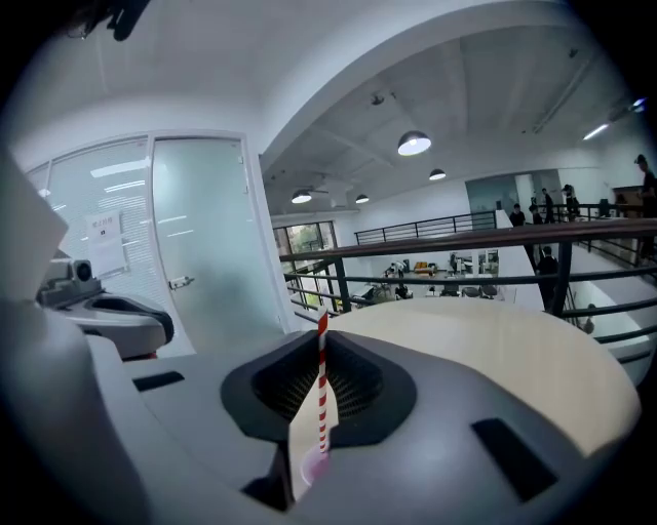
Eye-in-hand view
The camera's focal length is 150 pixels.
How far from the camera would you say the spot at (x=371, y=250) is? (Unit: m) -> 1.01
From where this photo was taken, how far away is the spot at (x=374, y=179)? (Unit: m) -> 6.17
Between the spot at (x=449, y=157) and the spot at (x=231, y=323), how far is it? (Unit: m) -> 7.26
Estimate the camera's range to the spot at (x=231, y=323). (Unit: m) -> 1.32
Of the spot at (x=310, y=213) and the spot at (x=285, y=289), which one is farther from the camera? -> spot at (x=310, y=213)
